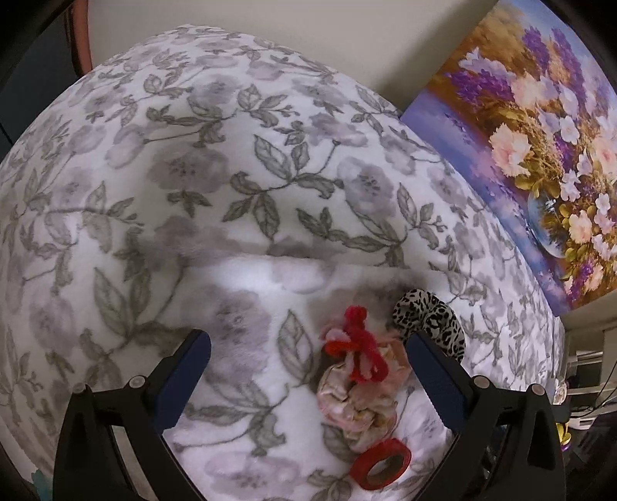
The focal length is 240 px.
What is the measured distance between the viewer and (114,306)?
0.417 ft

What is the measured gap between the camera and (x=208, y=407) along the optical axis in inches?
5.13

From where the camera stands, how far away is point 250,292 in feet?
0.525

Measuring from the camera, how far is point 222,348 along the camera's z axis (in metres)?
0.145

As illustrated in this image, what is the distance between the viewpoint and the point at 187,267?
0.150 meters

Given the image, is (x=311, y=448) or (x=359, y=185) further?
(x=359, y=185)

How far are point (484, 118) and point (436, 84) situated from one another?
7.8 cm

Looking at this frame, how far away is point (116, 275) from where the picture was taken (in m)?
0.133

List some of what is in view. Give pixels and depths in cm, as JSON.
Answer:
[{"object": "floral blanket", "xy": [231, 184], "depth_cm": 17.8}, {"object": "pink scrunchie", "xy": [354, 401], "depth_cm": 14.0}]

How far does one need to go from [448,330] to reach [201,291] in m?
0.181

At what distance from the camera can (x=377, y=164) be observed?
0.230 metres

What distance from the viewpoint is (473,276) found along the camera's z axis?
0.764 feet

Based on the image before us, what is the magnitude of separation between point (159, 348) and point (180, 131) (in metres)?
0.191

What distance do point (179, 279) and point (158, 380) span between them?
0.314 feet

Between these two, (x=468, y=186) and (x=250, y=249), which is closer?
(x=250, y=249)

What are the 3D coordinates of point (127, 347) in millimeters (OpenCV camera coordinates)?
(-127, 58, 123)

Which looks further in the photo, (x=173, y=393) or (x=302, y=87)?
(x=302, y=87)

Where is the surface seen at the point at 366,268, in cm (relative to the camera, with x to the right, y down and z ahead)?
(4.5, 0.3, 17.6)
